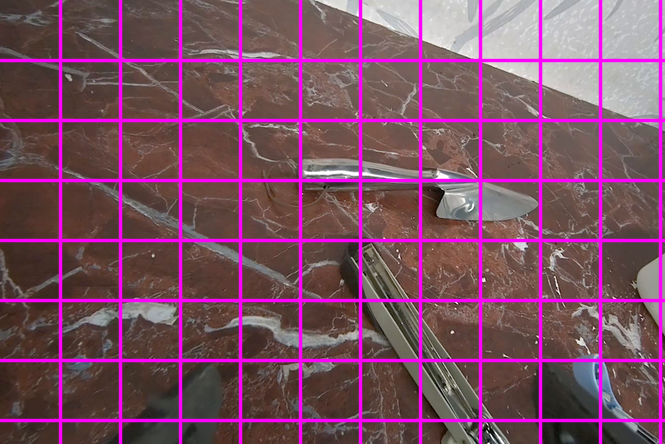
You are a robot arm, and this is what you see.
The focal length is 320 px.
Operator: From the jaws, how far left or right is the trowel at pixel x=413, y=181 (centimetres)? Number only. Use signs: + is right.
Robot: 4.1
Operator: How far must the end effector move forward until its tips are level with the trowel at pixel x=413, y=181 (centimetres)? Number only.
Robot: 22.1
